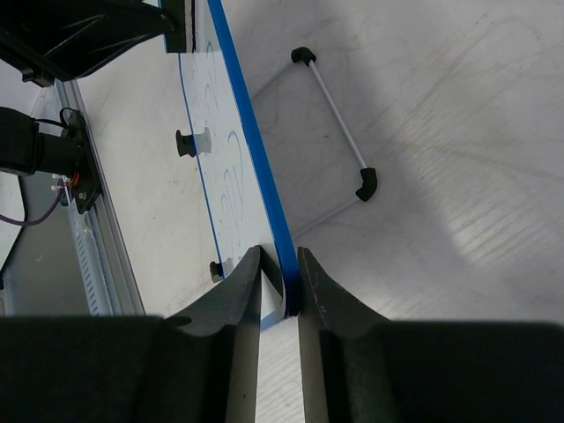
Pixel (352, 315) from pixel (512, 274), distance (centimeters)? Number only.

17.9

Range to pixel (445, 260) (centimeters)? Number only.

23.0

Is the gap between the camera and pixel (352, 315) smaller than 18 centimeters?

yes

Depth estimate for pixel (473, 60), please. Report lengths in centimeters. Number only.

23.0

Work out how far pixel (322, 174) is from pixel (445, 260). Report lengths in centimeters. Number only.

11.8

